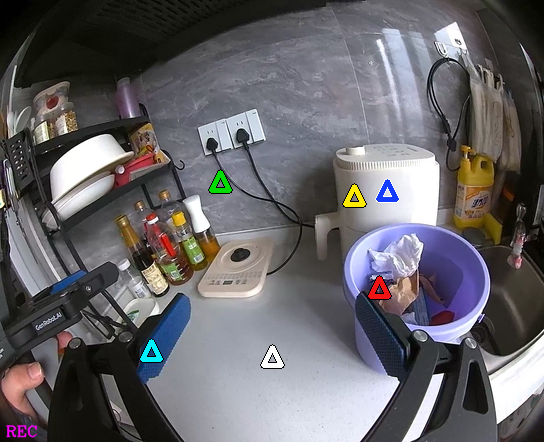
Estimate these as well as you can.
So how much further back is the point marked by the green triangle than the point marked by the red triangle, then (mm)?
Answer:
297
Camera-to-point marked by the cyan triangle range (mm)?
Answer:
64
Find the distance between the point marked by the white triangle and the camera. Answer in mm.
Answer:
317
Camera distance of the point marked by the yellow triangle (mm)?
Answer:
317
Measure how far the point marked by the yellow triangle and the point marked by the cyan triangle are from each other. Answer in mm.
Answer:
330
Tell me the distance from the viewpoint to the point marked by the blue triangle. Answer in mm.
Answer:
283
